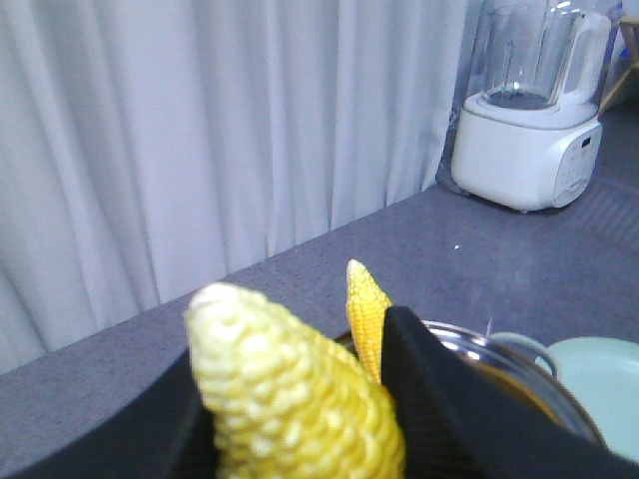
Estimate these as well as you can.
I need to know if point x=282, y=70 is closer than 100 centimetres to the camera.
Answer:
yes
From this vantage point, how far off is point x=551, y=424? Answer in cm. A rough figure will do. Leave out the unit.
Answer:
7
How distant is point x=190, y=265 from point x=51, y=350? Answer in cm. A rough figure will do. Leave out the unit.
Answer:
20
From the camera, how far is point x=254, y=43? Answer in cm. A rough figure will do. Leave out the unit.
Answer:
63
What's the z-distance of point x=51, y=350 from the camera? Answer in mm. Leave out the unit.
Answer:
630
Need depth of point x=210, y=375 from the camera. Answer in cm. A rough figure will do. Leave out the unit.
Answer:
9
